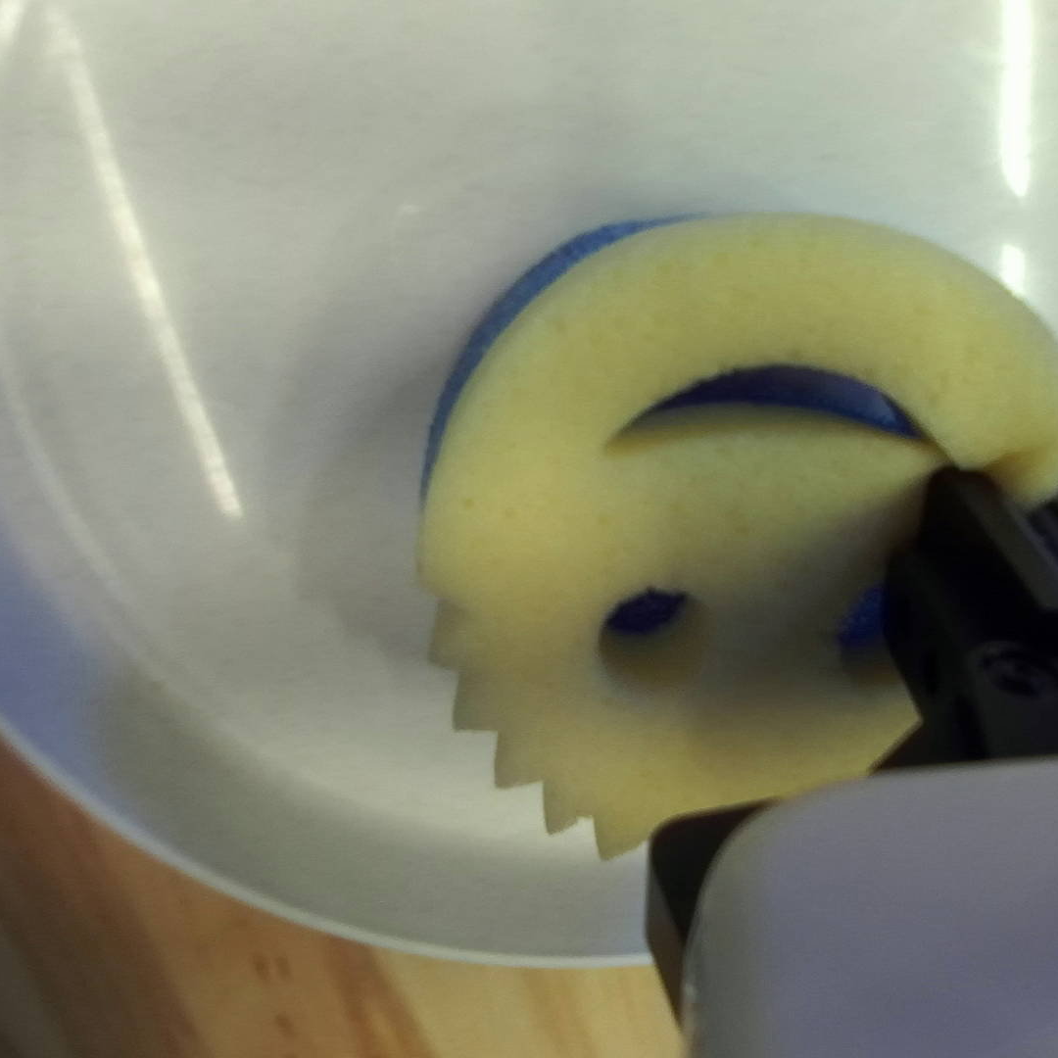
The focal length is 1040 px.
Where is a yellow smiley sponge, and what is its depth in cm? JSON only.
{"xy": [733, 489], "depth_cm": 14.4}
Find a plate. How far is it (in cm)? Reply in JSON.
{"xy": [284, 783], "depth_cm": 19.4}
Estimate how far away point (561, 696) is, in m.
0.16
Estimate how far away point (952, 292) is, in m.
0.13
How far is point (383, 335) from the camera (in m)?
0.16
